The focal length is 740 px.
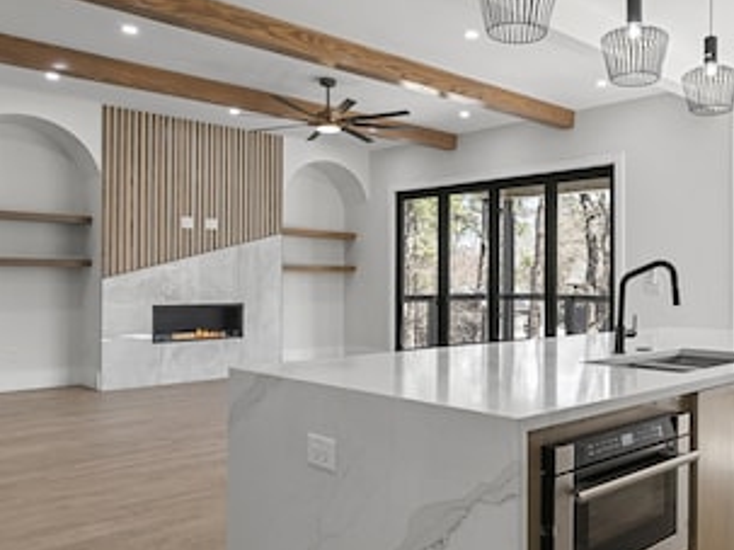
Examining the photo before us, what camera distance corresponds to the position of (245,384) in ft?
7.60

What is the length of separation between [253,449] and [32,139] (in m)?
7.02

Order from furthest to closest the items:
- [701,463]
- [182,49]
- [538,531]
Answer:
[182,49], [701,463], [538,531]

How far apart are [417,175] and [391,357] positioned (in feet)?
23.0

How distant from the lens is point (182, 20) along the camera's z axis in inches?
188

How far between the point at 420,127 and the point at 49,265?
13.5 ft

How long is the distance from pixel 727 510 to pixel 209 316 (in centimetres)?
746

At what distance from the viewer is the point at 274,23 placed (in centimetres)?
520

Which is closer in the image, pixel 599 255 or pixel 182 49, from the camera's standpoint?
pixel 182 49

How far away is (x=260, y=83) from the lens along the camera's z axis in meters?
7.09

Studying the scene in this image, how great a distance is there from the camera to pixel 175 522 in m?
3.66

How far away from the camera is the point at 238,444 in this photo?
233 centimetres

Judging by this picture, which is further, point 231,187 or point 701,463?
point 231,187

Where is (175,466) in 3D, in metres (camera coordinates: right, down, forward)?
(-1.11, 1.16, 4.73)

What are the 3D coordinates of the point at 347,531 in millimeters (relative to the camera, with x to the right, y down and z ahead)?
(-36, 648, 1889)

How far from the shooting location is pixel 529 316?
810 centimetres

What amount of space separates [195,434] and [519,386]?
4194 millimetres

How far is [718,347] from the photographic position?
2754 millimetres

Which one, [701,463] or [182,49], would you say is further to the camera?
[182,49]

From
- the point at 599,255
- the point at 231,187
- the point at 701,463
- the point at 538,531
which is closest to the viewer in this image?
the point at 538,531

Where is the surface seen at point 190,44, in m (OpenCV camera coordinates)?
(-1.28, -1.74, 5.93)

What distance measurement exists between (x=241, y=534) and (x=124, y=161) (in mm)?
6506

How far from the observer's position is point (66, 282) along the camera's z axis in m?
8.56
